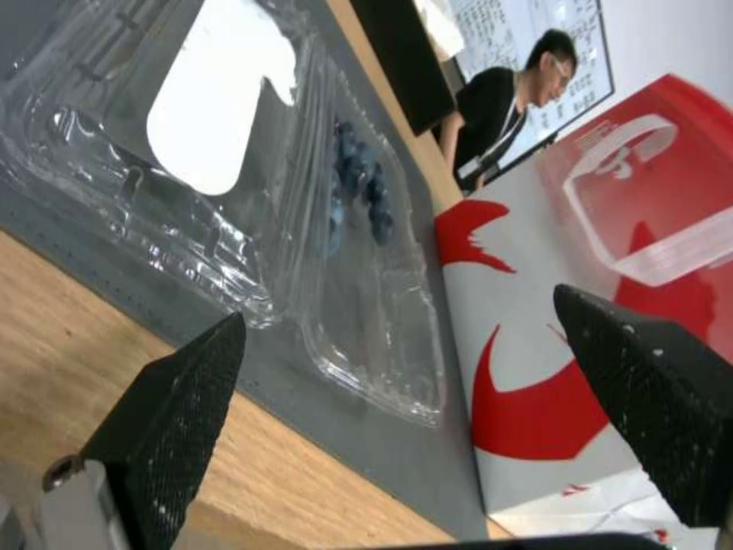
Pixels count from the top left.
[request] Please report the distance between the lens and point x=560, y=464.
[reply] 30.6 cm
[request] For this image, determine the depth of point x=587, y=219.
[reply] 35.0 cm
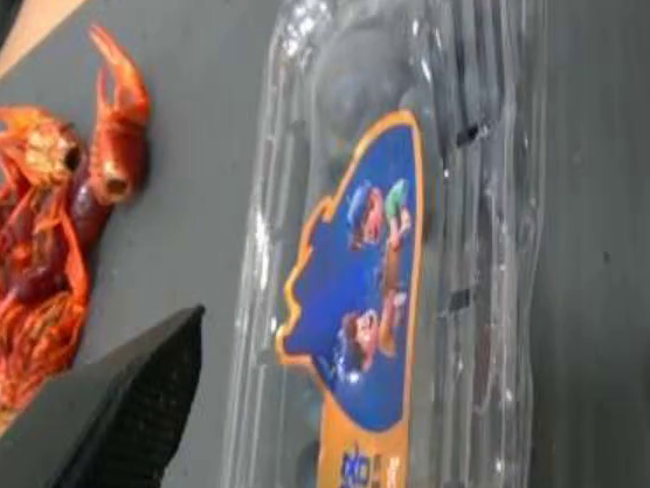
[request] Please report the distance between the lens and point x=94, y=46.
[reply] 47.4 cm
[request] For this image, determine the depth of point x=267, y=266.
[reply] 25.1 cm
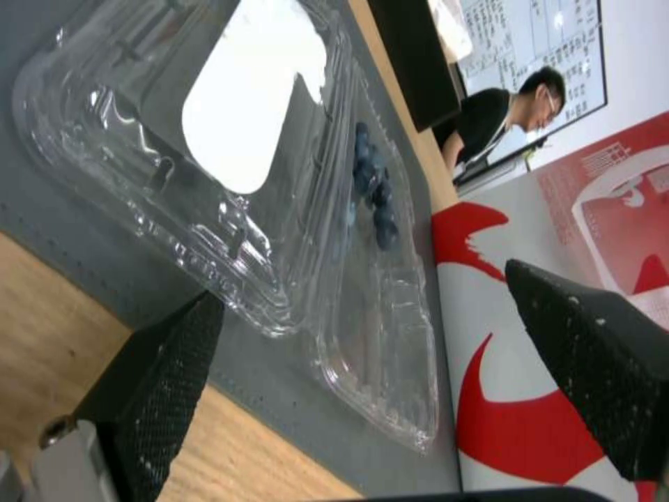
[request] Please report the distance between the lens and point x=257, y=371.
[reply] 14.0 cm
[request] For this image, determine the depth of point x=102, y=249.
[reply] 10.0 cm
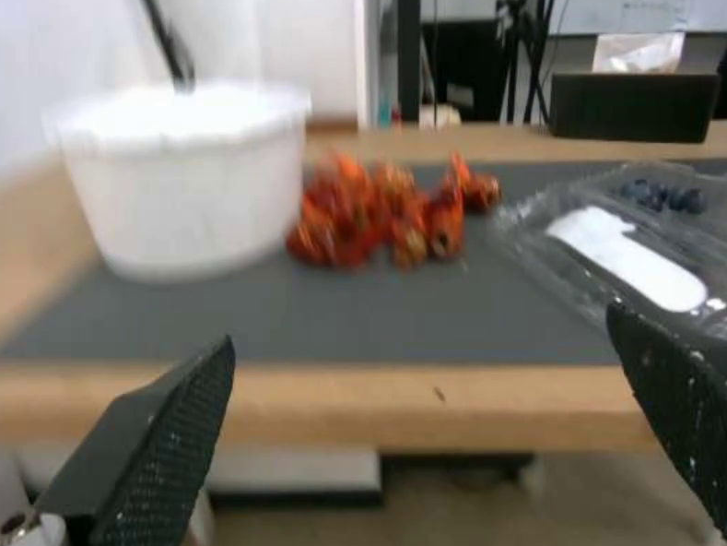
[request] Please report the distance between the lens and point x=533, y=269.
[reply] 35.1 cm
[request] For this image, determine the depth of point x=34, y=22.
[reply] 81.9 cm
